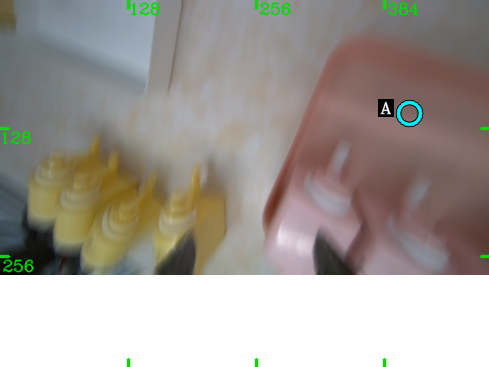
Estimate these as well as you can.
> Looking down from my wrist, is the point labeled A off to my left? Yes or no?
no
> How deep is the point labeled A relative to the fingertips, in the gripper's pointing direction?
The approach-axis offset between the TCP and the point labeled A is 0.095 m.
